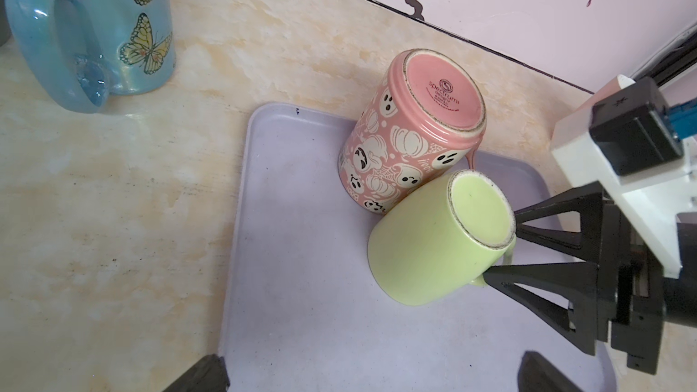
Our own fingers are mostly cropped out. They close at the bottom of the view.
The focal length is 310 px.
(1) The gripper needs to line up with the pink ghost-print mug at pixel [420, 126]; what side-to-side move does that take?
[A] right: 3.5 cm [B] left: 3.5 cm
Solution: A
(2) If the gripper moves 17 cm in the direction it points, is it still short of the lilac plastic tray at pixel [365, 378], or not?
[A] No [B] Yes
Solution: A
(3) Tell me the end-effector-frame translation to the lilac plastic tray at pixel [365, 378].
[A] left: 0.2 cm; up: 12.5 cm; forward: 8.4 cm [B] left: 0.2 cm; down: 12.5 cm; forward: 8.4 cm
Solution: B
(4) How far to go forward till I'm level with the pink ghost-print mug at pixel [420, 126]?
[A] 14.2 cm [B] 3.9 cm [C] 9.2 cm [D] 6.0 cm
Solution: A
